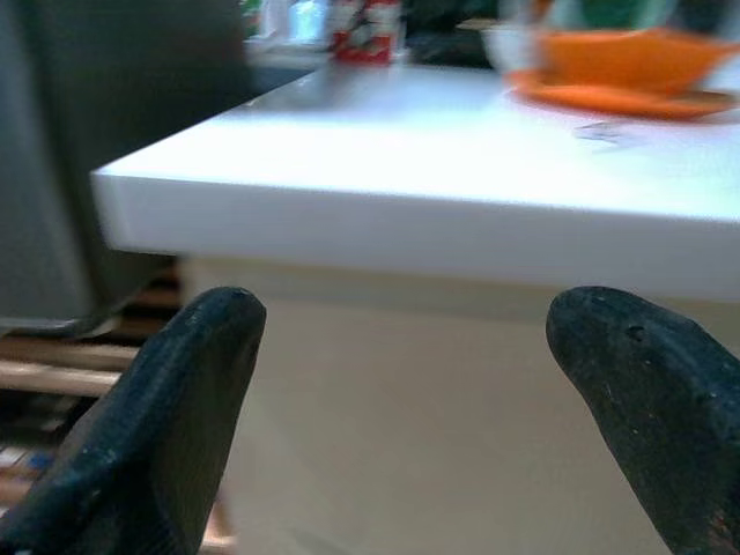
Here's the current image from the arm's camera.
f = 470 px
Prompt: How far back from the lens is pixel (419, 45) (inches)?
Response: 31.2 inches

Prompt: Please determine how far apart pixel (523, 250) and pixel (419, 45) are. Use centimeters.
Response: 70.6 centimeters

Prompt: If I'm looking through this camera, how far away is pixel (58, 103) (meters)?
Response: 0.273 meters

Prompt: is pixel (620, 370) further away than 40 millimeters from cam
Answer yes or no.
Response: Yes

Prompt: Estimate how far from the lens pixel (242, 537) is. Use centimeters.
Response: 35.5 centimeters

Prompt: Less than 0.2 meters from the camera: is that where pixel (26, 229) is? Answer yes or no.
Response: No

